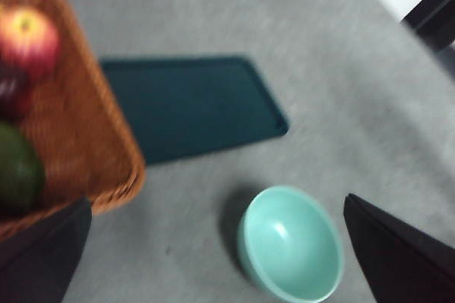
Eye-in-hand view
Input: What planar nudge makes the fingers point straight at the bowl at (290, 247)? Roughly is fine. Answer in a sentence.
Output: To center the bowl at (290, 247) on the tool axis, the gripper moves 83 millimeters right and 212 millimeters down.
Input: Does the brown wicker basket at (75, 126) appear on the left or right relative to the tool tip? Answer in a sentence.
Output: Aligning the TCP with the brown wicker basket at (75, 126) requires a shift to the left.
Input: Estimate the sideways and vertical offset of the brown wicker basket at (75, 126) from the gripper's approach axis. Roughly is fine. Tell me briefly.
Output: The gripper should go 160 millimeters left and 65 millimeters down.
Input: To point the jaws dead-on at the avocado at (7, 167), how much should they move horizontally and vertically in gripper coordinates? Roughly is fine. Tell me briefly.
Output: Move 173 millimeters left and 61 millimeters down.
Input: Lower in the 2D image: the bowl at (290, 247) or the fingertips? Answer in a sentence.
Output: In the 2D image, the bowl at (290, 247) appears lower than the fingertips.
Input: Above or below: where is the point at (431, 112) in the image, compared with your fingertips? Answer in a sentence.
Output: In the image, the point at (431, 112) is above the fingertips.
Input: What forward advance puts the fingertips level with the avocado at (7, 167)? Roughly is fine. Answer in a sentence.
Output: In the pointing direction, the distance still to close between the jaws and the avocado at (7, 167) is 145 millimeters.
